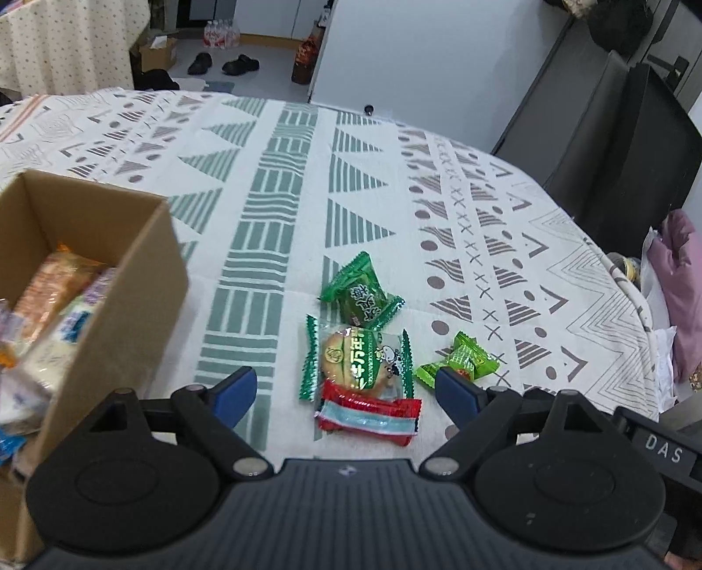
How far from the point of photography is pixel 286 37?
1.877 meters

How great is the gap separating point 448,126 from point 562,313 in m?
1.321

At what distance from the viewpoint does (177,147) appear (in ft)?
1.106

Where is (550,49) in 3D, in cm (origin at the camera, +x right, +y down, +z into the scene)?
(89.5, -106.6, 91.1)

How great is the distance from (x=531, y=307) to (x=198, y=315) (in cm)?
32.1

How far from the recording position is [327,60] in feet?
3.662

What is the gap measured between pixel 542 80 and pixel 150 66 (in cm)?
202.6

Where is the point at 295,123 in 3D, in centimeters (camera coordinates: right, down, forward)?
(-7.2, -24.2, 41.8)

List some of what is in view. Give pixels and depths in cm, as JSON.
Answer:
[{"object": "red wrapper", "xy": [366, 415], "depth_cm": 19.3}, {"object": "patterned cloth", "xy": [280, 245], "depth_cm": 28.4}]

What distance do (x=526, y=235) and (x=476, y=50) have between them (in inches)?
45.95

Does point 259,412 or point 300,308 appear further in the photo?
point 300,308

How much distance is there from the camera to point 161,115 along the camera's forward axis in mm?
376

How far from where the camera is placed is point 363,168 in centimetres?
38.2

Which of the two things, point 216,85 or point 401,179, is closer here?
point 401,179

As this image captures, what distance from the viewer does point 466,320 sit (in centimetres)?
28.6

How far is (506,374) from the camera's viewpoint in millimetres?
263

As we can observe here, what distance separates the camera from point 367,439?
20.2cm

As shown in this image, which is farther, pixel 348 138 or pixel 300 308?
pixel 348 138
